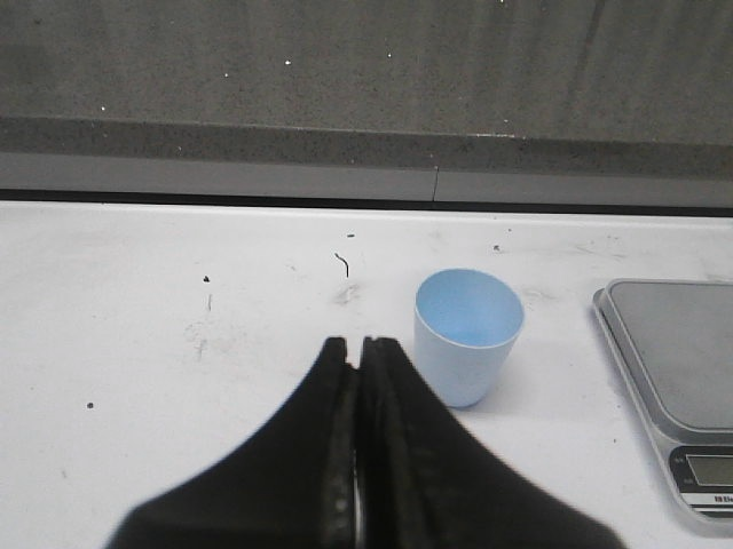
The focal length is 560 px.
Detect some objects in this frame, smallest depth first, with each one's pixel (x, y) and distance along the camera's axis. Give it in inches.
1. silver digital scale: [671, 342], 16.9 in
2. light blue cup: [467, 323], 17.4 in

